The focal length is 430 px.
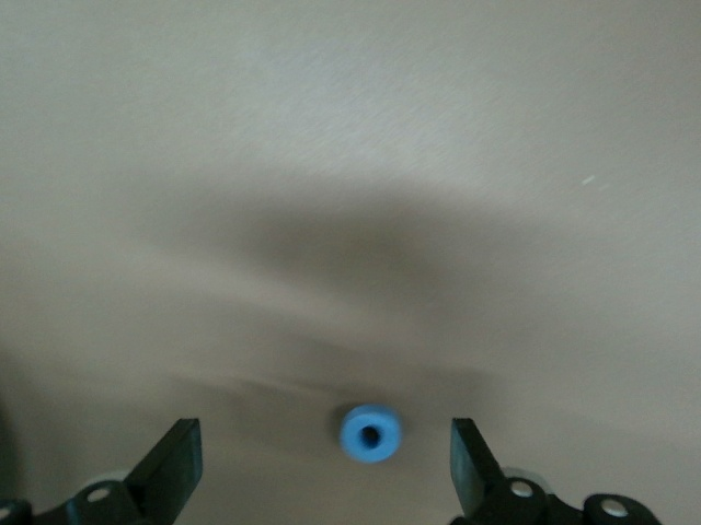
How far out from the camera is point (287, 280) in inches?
7.09

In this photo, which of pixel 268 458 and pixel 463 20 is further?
pixel 268 458

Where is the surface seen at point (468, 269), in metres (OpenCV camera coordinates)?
(0.047, 0.001, 0.176)

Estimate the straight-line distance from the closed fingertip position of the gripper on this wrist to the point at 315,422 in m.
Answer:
0.032

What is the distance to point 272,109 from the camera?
0.165 metres

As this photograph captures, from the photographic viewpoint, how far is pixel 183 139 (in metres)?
0.169

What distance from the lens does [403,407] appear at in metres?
0.191

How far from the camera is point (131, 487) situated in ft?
0.367

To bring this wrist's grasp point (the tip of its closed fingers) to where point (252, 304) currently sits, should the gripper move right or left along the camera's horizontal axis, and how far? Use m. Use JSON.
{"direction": "left", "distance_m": 0.033}

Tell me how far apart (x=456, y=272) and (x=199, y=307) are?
0.111m

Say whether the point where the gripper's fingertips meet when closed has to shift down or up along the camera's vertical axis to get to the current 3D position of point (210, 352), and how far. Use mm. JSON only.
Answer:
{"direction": "up", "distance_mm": 24}

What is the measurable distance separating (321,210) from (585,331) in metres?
0.124

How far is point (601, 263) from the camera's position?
6.85 inches

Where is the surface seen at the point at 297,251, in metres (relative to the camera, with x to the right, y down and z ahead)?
(-0.024, -0.007, 0.177)

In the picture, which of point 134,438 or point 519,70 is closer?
point 519,70

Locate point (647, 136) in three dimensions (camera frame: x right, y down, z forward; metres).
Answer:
(0.114, -0.051, 0.163)

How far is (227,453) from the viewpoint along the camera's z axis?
0.654ft

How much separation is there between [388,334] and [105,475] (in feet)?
0.507

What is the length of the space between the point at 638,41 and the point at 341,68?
0.362 feet

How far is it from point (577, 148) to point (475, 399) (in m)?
0.114

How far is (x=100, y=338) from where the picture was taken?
18.9cm

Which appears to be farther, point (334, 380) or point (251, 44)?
point (334, 380)

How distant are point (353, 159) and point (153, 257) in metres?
0.094

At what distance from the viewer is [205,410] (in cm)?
19.5

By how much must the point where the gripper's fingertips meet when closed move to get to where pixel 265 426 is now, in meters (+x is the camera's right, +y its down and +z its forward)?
(-0.030, 0.011, 0.031)
